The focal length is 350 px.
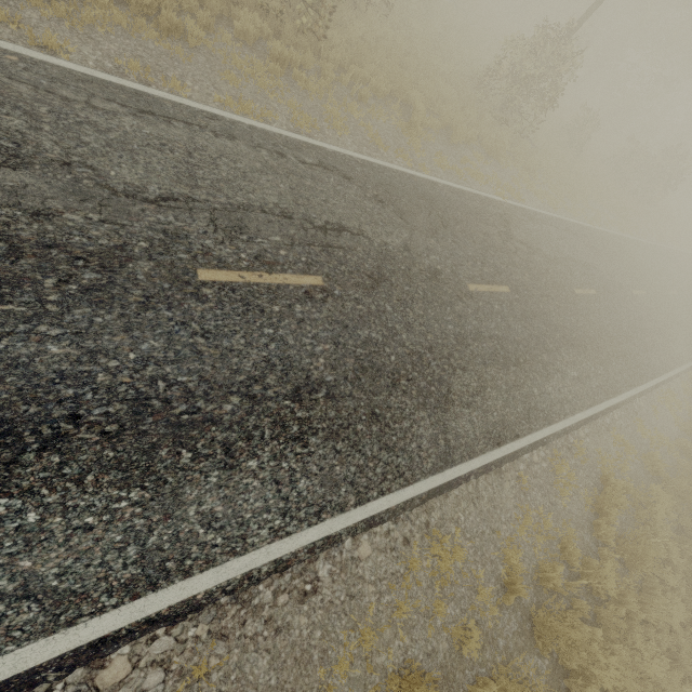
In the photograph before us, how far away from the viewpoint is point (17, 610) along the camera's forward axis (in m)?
2.86

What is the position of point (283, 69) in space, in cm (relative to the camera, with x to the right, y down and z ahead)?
(-144, -639, 800)

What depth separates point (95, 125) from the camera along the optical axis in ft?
16.1

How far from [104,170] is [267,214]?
228cm

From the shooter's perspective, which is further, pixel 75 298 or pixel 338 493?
pixel 338 493

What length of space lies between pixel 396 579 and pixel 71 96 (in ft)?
26.9

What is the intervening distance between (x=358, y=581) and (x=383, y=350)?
3.38 metres

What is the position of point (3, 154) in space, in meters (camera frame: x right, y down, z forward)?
(-4.06, -2.28, 4.11)

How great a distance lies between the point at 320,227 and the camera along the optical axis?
21.1ft

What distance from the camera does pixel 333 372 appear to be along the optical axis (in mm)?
5316

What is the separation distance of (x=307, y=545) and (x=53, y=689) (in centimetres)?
244

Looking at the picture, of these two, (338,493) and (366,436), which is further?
(366,436)

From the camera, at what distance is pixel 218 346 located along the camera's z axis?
4527 mm

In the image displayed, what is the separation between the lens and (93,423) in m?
3.55

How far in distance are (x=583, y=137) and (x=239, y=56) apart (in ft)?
67.8

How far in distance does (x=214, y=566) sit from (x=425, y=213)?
826 centimetres

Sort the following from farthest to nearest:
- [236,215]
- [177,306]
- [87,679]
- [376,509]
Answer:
[236,215] > [376,509] > [177,306] > [87,679]

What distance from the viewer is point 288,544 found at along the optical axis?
4133 millimetres

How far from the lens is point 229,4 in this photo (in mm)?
8398

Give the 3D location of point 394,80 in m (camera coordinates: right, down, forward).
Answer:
(1.54, -8.49, 11.07)

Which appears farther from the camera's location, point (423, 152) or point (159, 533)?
point (423, 152)

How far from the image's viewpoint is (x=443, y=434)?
6086 mm

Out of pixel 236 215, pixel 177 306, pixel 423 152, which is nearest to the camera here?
pixel 177 306
